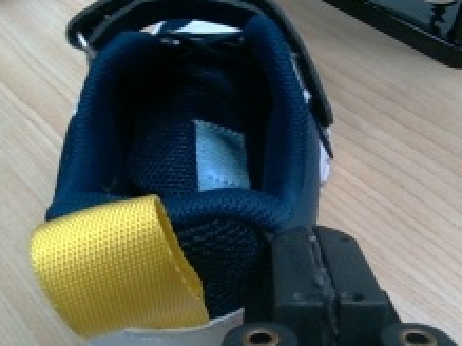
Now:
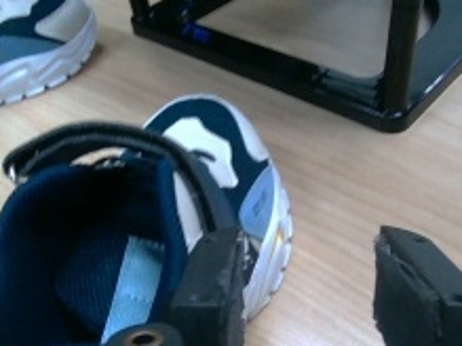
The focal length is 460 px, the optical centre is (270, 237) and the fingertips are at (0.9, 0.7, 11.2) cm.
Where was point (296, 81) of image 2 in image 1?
out of view
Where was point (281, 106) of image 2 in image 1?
[339, 25]
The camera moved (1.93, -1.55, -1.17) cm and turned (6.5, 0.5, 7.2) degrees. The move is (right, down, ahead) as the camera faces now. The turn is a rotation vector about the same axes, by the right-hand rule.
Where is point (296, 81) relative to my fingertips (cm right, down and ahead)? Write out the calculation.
Same point in image 1: out of view, so can't triangulate
Depth ≈ 31.6 cm
Right of the camera = (x - centre x) · depth / focal length = (296 - 270) · 31.6 / 460 = 1.8 cm
Down from the camera = (y - centre y) · depth / focal length = (81 - 237) · 31.6 / 460 = -10.7 cm
Offset = (right, down, depth) - fingertips = (1.8, -10.7, 31.6) - (0.9, 0.7, 11.2) = (0.9, -11.4, 20.4) cm
Would the fingertips close on that exact spot? no
